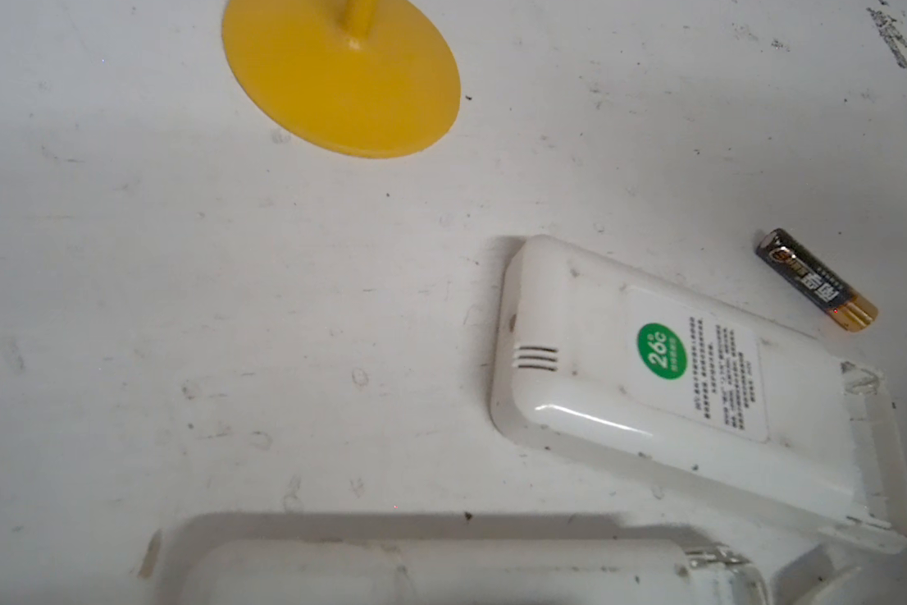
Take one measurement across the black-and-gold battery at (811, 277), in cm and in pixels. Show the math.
Real size ≈ 4.5 cm
Edge pixels: (764, 238), (867, 324)
Size in the image = sqrt((867 - 764)^2 + (324 - 238)^2) = 134 px
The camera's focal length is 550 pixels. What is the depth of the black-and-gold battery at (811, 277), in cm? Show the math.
Depth = focal length * real size / size in the image = 550 * 4.5 / 134 = 18.5 cm
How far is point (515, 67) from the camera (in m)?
0.20
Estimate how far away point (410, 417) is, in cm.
13.3
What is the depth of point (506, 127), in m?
0.18
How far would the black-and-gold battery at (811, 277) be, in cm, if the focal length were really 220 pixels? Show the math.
Depth = focal length * real size / size in the image = 220 * 4.5 / 134 = 7.4 cm
